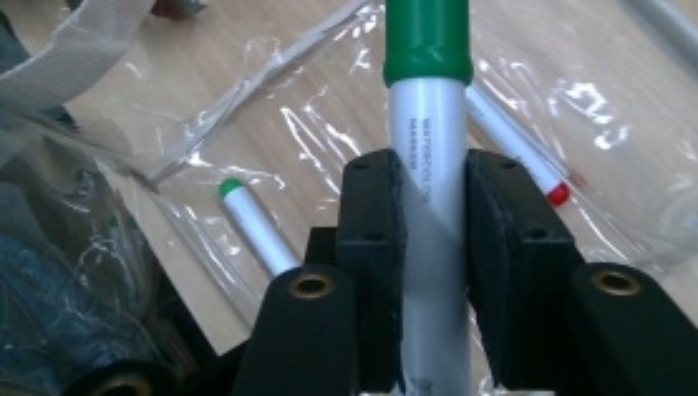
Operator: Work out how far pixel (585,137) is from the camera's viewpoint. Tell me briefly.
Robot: Somewhere near 12.5 inches.
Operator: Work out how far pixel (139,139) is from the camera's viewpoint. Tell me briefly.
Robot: Somewhere near 13.6 inches.
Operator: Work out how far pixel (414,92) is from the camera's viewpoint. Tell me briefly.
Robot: Somewhere near 4.2 inches.
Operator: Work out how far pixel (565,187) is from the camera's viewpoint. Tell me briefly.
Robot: Somewhere near 11.8 inches.
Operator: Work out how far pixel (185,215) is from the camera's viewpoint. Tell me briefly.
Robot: Somewhere near 13.1 inches.
